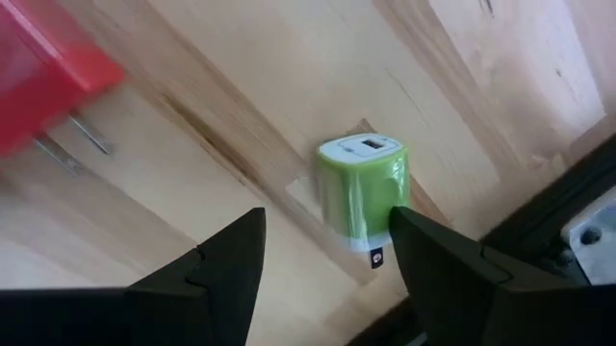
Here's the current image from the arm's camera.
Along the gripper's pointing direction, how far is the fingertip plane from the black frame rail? The black frame rail: 3.5 cm.
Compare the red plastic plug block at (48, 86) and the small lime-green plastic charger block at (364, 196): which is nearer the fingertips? Go with the small lime-green plastic charger block.
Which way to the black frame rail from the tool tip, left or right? right
